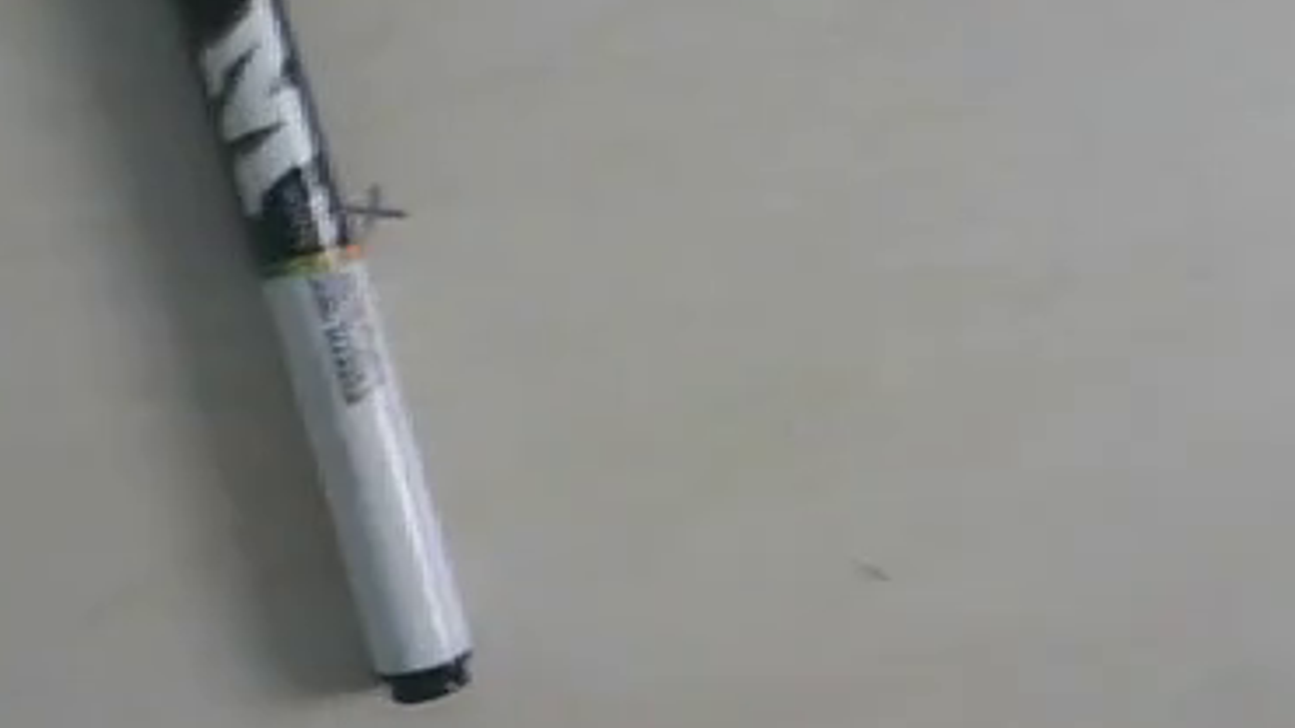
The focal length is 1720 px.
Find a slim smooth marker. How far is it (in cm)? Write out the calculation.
Pixel: (393, 509)
Opposite edges: (249, 230), (345, 200)
Span in the image = √((345 - 249)² + (230 - 200)²) = 101 px
Real span ≈ 1.4 cm
Depth = focal length · real span / span in the image = 1720 · 1.4 / 101 = 23.8 cm
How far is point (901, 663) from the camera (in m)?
0.31
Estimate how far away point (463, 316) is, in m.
0.28
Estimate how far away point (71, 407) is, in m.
0.26
